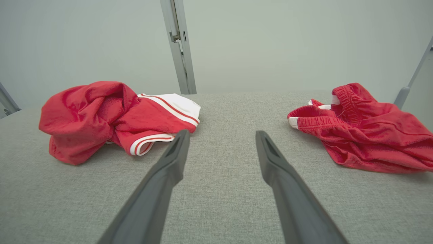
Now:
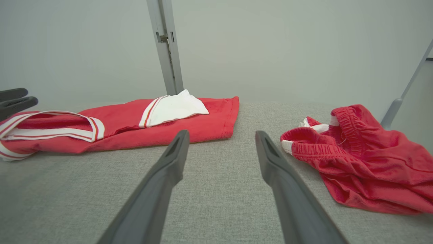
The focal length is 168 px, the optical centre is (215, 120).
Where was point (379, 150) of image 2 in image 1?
[372, 118]
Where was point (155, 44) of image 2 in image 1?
[168, 44]
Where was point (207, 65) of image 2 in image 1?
[217, 61]
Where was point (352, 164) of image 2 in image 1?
[349, 130]
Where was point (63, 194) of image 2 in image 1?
[107, 164]
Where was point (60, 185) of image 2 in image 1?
[103, 158]
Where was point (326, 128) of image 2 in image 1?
[329, 108]
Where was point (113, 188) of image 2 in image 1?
[148, 158]
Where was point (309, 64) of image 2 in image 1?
[314, 56]
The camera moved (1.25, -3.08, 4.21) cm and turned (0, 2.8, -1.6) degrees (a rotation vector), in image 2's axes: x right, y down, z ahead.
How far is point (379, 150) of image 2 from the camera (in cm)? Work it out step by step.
Match in image 1: (372, 118)
Lens distortion: too large to triangulate
Estimated depth ≈ 17.9 cm
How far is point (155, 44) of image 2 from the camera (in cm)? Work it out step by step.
Match in image 1: (168, 44)
Lens distortion: small
Without the rotation = (168, 44) rotated by (0, -2.8, 1.6) degrees = (161, 41)
Disparity in x = 161 − 155 = 6 px, too small to triangulate
Estimated depth ≈ 62.3 cm
